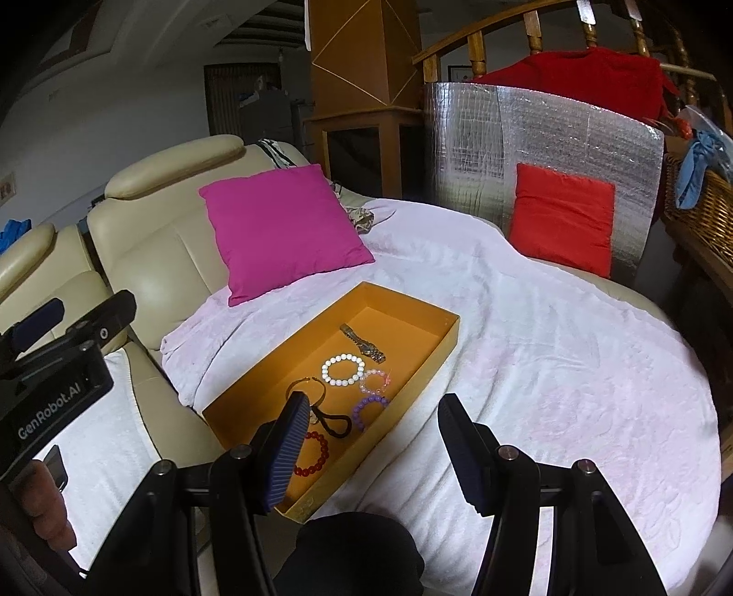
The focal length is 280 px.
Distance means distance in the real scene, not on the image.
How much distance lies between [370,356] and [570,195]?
92.6 cm

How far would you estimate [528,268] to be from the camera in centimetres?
66.5

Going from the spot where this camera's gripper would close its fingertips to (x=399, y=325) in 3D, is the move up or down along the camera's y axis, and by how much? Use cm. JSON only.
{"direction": "up", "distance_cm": 3.2}

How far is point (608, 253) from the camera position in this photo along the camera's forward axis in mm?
692

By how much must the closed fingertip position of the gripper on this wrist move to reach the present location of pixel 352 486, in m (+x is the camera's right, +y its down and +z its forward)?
(-0.024, 0.162, 0.170)

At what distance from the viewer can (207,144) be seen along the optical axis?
0.682 meters

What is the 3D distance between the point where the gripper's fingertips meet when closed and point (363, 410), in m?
0.259

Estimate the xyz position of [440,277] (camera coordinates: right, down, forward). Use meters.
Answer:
(0.165, -0.107, 0.652)

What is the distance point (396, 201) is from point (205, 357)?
776 mm

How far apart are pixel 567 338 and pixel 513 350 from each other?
13.7 centimetres

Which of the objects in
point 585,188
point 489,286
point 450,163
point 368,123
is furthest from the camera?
point 450,163

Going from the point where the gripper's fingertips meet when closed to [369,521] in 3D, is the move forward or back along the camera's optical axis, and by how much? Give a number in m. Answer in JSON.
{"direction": "forward", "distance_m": 0.117}

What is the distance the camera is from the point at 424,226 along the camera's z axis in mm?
796

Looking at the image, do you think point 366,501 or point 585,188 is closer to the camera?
point 366,501

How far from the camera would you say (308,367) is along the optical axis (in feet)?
1.472

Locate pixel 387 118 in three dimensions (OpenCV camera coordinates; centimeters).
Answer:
(6.2, -77.1, 86.1)

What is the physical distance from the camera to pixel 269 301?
618mm

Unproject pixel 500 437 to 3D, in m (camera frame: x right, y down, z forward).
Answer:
(0.169, 0.149, 0.317)

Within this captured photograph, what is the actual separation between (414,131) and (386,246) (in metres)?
0.624

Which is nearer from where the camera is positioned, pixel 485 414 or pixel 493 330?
pixel 485 414

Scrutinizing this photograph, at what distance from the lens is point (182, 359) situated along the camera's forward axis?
52.5 centimetres

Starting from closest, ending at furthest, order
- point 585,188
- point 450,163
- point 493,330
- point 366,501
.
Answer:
1. point 366,501
2. point 493,330
3. point 585,188
4. point 450,163

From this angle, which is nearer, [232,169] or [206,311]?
[206,311]

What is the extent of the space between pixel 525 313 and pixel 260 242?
621mm

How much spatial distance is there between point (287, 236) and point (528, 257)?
0.751 metres

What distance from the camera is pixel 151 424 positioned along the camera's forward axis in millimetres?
369

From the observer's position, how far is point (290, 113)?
357.0 cm
